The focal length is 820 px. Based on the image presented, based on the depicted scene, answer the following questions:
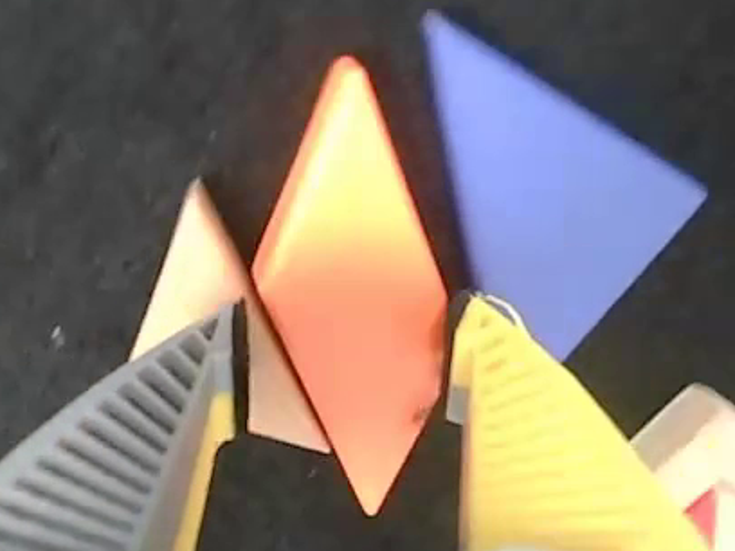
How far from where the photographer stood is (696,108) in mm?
120

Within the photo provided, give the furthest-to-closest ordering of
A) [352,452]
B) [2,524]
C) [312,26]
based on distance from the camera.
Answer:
[352,452] > [312,26] > [2,524]

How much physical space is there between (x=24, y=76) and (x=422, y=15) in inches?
2.15

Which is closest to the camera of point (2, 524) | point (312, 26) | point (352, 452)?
point (2, 524)

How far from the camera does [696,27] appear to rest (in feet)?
0.377

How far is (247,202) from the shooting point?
118 millimetres

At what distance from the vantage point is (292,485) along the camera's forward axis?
0.143 m

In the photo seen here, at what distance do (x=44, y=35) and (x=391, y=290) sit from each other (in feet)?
0.196

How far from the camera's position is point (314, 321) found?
0.120m

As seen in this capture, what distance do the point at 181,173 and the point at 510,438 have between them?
0.186ft

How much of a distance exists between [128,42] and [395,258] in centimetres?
4.7

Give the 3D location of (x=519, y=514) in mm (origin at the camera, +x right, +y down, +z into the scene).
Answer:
(15, 24, 89)

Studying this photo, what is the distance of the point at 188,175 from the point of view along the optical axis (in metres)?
0.115

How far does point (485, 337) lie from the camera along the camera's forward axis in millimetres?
115

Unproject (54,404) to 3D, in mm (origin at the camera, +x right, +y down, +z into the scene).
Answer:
(-50, 21, 130)

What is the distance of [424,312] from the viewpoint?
0.122m

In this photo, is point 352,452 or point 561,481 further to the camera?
point 352,452

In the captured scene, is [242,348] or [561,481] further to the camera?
[242,348]

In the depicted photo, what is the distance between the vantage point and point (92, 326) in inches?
4.91

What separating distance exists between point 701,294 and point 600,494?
5.5 centimetres

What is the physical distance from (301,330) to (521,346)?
0.101 feet

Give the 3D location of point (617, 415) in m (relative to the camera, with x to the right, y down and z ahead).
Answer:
(0.041, 0.023, 0.144)

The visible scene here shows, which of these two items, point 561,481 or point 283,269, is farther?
point 283,269
